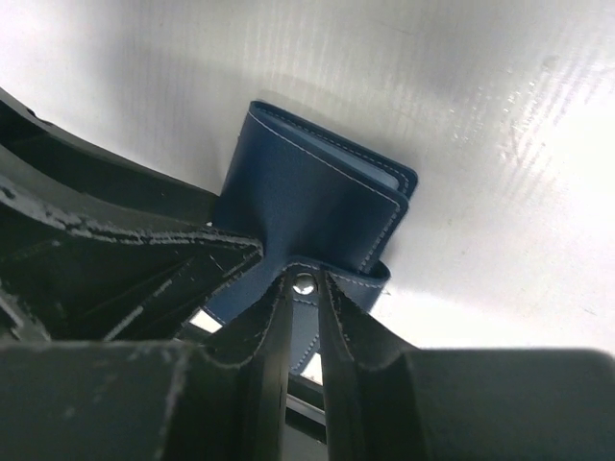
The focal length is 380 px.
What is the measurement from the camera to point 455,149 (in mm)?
140

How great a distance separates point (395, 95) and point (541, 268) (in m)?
0.087

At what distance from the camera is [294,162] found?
152 millimetres

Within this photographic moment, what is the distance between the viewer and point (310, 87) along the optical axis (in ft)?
0.500

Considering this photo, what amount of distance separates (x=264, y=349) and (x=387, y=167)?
101 millimetres

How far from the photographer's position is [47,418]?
0.098ft

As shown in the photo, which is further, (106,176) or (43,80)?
(43,80)

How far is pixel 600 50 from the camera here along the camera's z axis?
0.377 ft

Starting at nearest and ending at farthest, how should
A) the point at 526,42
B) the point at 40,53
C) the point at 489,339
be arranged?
the point at 526,42 < the point at 489,339 < the point at 40,53

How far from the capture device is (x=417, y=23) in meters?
0.130

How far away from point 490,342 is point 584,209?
0.066 metres

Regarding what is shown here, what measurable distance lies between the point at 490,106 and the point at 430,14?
0.124 ft

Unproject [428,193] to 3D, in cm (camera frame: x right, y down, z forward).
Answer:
(4.8, -1.7, 15.0)

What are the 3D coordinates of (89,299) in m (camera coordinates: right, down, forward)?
(-0.067, 0.020, 0.114)

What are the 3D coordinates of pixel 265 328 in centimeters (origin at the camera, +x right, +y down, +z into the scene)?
(-1.0, 2.2, 8.7)

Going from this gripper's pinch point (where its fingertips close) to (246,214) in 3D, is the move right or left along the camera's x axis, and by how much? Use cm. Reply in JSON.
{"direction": "left", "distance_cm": 2.7}

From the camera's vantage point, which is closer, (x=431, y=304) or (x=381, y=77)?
(x=381, y=77)

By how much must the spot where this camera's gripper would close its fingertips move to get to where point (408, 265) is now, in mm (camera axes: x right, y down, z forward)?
(45, -5, 14)

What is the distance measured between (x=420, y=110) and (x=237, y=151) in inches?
3.15

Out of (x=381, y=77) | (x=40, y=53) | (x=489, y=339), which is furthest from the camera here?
(x=40, y=53)

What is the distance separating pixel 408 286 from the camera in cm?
16.7

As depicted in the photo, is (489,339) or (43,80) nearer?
(489,339)

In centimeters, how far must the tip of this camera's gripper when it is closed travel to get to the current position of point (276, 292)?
3.6

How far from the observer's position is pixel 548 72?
12.2cm

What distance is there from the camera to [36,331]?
9.7 cm

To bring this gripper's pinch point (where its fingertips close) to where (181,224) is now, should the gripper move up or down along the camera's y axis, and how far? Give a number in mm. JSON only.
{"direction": "up", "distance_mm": 22}

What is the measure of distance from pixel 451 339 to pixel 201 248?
116 millimetres
